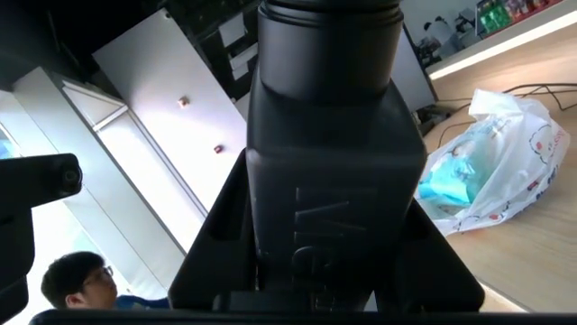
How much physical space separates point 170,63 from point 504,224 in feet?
13.360

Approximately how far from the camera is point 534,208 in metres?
0.409

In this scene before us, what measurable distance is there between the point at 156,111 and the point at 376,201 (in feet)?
13.600

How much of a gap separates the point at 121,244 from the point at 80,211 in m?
0.433

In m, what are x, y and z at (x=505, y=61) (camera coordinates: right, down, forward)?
(0.593, -0.283, 0.793)

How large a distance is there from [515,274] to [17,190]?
47.8 centimetres

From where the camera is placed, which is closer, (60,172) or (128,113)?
(60,172)

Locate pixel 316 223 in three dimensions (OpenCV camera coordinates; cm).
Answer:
(0.6, 1.3, 6.6)

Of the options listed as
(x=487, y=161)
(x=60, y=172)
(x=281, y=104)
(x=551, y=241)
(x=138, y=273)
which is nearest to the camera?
(x=281, y=104)

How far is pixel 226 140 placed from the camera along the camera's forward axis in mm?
3917

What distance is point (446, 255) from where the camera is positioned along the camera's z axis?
76 millimetres

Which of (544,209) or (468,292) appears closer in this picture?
(468,292)

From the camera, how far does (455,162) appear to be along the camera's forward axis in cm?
51.5

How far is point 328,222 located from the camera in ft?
0.214

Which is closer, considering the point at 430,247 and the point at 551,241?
the point at 430,247

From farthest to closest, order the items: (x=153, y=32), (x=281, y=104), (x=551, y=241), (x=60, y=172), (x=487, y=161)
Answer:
(x=153, y=32) > (x=487, y=161) > (x=551, y=241) > (x=60, y=172) > (x=281, y=104)

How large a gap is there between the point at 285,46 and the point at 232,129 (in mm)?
3948

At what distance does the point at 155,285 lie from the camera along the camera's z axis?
255.3 centimetres

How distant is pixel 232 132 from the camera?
3912mm

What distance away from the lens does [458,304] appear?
65 millimetres

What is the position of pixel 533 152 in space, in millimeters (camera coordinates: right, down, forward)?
(358, -19, 424)

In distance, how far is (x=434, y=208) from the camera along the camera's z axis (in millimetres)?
526
